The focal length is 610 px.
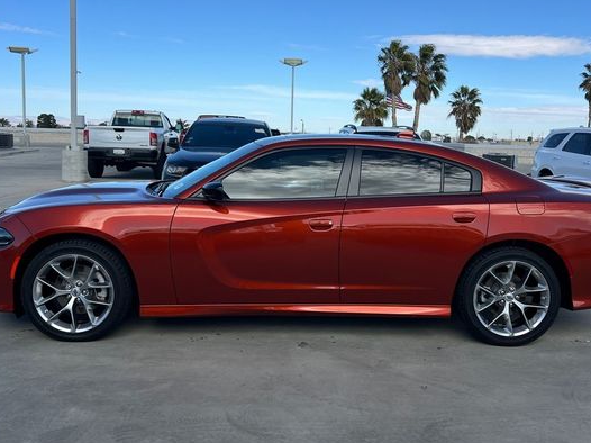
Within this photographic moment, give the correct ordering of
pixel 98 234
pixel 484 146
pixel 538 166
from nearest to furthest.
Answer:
1. pixel 98 234
2. pixel 538 166
3. pixel 484 146

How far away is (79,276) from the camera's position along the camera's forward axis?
4530 mm

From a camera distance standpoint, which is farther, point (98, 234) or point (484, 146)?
point (484, 146)

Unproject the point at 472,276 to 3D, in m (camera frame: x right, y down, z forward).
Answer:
(1.31, 0.40, 4.51)

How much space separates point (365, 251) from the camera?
4433mm

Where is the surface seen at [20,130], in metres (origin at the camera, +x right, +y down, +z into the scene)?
(-21.36, -7.05, 48.12)

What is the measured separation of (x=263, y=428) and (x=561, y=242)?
2607 millimetres

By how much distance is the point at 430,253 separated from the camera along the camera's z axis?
446 cm

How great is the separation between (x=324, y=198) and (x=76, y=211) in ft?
5.83

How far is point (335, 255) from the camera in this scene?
4.42 meters

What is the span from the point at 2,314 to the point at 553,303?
14.5 feet

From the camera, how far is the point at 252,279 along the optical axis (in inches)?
176

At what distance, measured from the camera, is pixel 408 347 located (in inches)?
180

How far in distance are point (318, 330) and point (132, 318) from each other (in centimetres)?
157

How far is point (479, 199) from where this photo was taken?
4518 mm

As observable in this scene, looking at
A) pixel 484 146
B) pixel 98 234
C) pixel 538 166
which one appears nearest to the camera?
pixel 98 234

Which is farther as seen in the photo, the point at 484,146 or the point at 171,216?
the point at 484,146

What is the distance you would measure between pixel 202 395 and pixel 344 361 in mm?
1053

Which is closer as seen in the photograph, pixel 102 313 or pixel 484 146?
pixel 102 313

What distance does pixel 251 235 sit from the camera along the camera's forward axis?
441cm

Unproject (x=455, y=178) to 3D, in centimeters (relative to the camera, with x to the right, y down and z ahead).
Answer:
(121, -33, 462)

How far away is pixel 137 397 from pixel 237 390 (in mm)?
594

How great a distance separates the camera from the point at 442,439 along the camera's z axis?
3254mm
